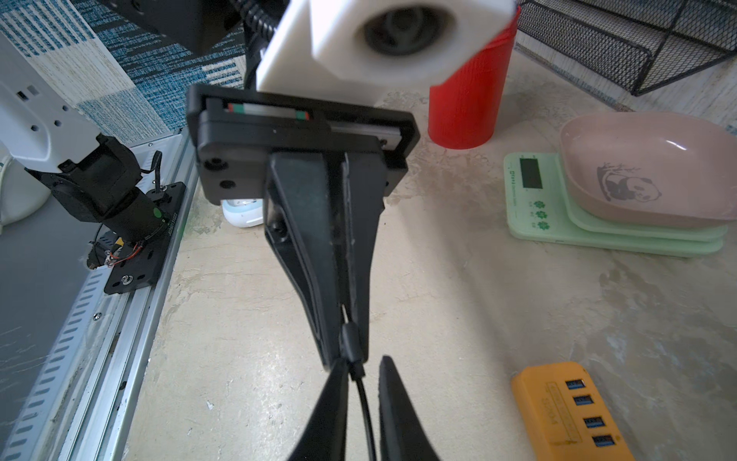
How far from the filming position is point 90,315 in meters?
0.345

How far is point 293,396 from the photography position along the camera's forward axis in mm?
250

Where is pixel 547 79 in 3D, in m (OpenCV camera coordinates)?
(0.352, -0.266, 0.497)

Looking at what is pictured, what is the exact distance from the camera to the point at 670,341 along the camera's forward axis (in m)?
0.226

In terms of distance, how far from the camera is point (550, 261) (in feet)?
0.933

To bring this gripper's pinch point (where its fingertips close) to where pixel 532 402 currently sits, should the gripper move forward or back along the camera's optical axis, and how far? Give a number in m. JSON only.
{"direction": "forward", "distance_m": 0.099}

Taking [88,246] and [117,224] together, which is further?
[88,246]

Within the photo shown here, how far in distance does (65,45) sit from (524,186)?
2.695 ft

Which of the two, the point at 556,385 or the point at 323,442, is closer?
the point at 323,442

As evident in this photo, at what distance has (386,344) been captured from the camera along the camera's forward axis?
10.35 inches

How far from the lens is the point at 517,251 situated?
29.8cm

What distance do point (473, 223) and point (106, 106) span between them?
781mm

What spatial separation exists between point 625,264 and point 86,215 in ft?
2.095

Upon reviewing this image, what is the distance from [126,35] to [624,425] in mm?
866

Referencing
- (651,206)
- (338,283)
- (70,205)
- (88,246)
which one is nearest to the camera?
(338,283)

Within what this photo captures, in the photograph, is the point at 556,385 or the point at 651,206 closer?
the point at 556,385

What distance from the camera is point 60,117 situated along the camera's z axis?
11.50 inches

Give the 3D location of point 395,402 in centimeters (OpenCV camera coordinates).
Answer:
(0.9, 4.5, 7.2)

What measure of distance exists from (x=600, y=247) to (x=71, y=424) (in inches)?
23.16

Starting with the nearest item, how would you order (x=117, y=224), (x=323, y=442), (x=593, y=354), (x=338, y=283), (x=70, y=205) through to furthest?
(x=323, y=442) → (x=338, y=283) → (x=593, y=354) → (x=70, y=205) → (x=117, y=224)

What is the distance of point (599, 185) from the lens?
0.288m

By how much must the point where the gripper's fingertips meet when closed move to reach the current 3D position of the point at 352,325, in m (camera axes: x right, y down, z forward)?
(-0.005, -0.013, 0.012)

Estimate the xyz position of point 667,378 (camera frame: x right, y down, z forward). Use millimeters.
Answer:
(249, 115, 212)

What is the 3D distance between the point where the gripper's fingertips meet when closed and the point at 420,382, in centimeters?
17.3

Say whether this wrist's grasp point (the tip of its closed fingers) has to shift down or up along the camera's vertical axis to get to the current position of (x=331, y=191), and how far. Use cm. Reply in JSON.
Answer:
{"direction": "up", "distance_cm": 6.6}

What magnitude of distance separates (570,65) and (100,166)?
2.514ft

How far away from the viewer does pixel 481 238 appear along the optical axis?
0.316m
